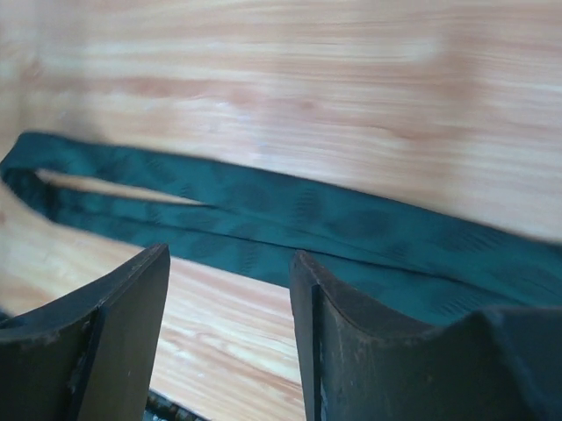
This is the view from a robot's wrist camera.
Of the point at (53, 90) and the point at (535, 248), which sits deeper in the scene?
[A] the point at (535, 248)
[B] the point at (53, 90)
[B]
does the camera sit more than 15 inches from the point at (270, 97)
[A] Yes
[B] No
[B]
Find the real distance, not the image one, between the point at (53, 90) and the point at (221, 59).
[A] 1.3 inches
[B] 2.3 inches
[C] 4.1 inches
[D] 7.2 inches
[D]
